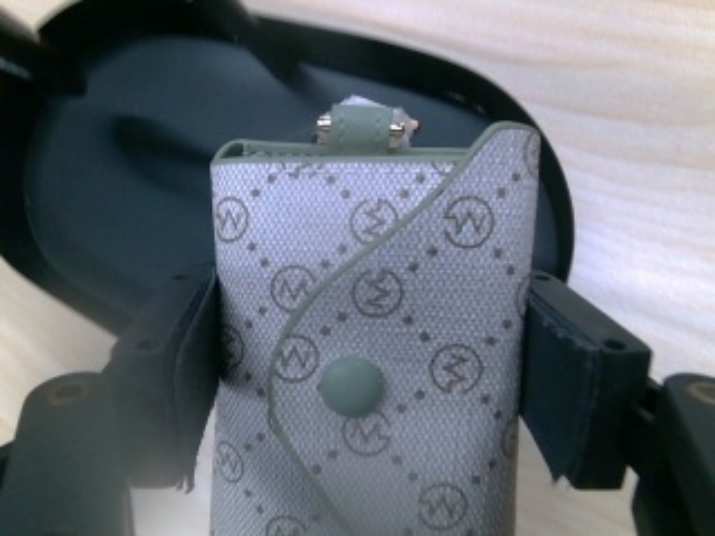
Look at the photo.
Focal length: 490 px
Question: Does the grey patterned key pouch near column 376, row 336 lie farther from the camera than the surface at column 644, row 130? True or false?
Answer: False.

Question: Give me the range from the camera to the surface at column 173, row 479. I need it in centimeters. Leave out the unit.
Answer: 6.9

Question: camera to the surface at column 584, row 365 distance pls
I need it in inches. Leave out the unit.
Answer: 2.8

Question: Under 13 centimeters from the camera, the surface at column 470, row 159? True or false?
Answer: True.

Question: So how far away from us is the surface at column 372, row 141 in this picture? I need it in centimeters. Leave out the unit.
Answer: 8.6

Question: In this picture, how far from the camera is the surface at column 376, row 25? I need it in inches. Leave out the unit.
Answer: 8.6

